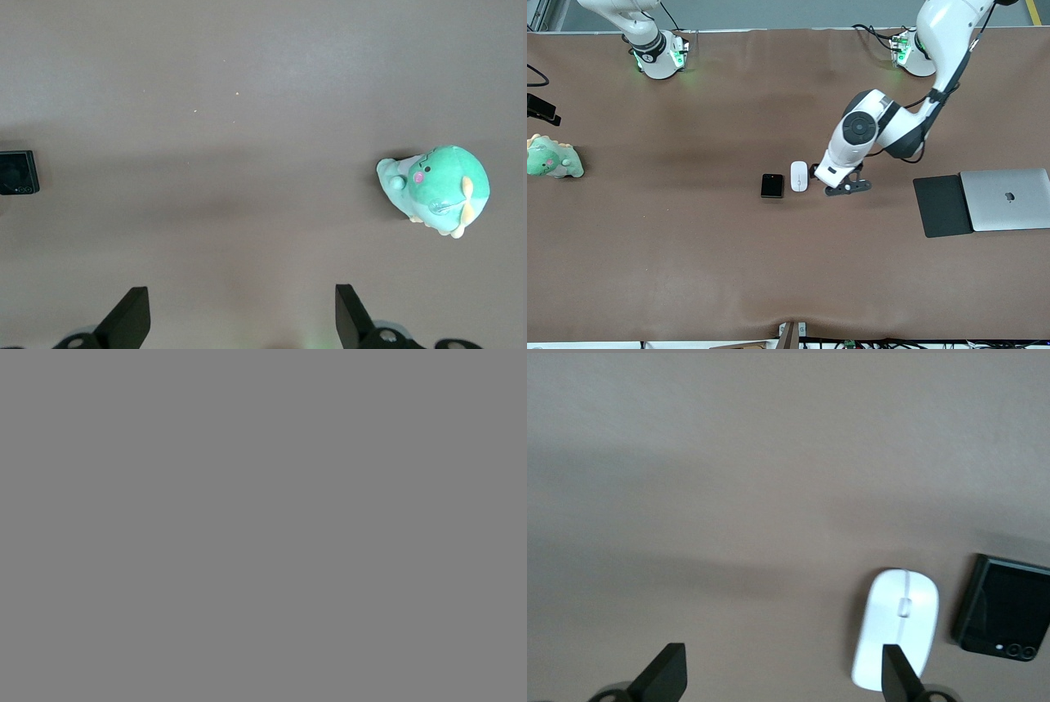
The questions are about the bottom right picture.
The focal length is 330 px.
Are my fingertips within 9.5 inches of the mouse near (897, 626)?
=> Yes.
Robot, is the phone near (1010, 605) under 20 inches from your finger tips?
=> Yes.
